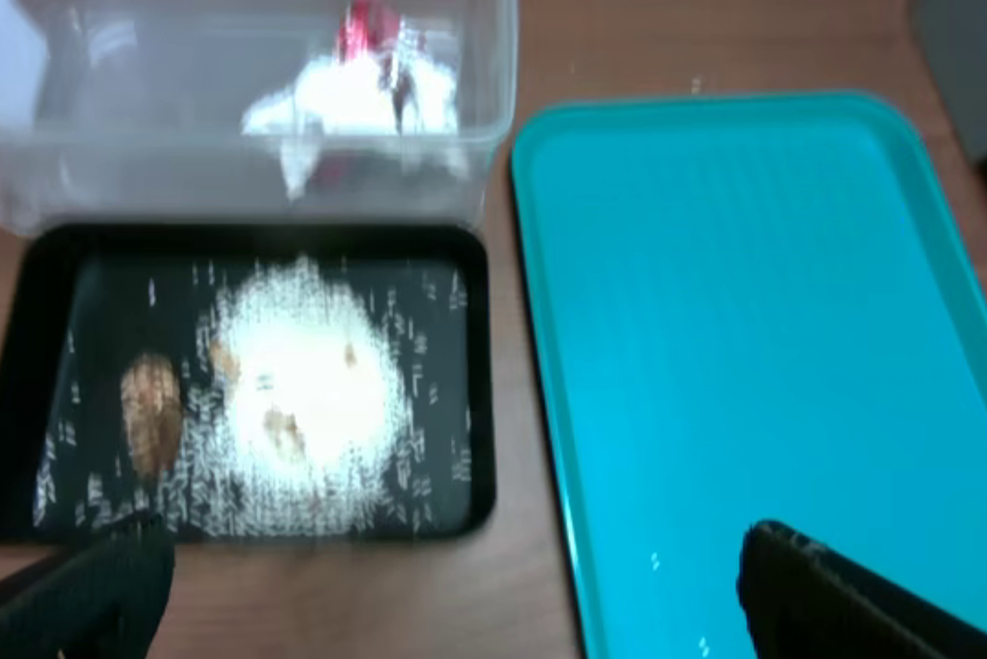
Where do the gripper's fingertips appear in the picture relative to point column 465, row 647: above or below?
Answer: The gripper's fingertips appear above point column 465, row 647 in the picture.
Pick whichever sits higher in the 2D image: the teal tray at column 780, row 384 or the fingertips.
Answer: In the 2D image, the teal tray at column 780, row 384 appears higher than the fingertips.
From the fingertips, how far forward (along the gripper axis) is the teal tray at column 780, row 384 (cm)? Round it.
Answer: About 26 centimetres along the axis.
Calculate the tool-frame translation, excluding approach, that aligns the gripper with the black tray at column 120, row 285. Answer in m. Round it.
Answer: It's 0.22 metres to the left and 0.07 metres down.
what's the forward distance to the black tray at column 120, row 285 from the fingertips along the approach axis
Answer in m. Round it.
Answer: 0.28 metres in the pointing direction.
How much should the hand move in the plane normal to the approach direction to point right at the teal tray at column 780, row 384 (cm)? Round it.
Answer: Aligning the claw with the teal tray at column 780, row 384 in the gripper's frame takes 21 centimetres to the right and 13 centimetres down.
